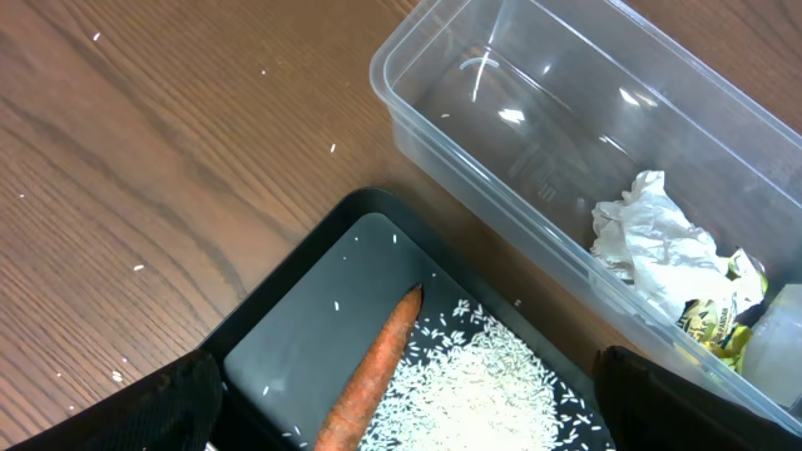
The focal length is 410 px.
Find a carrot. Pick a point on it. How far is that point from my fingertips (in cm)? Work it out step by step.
Where the fingertips would meet: pixel (399, 370), depth ~ 9.5 cm
Carrot: pixel (352, 412), depth ~ 26.3 cm
Forward = object depth - fingertip depth = 26.3 - 9.5 = 16.8 cm
Right of the fingertips ~ -3.2 cm
Down from the fingertips ~ 8.7 cm
Total distance = sqrt(forward**2 + right**2 + down**2) = sqrt(16.8**2 + (-3.2)**2 + 8.7**2) = 19.2 cm
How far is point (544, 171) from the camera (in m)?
0.313
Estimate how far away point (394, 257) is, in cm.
29.9
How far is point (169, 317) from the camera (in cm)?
29.1
